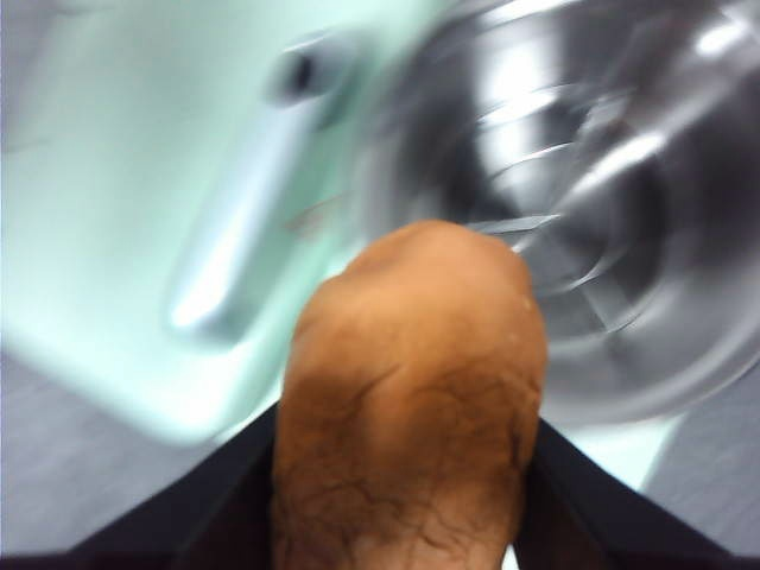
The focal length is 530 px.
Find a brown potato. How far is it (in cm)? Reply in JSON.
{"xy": [407, 422], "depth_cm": 8.4}
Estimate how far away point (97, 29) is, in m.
0.266
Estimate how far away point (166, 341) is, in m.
0.255
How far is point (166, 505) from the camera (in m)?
0.078
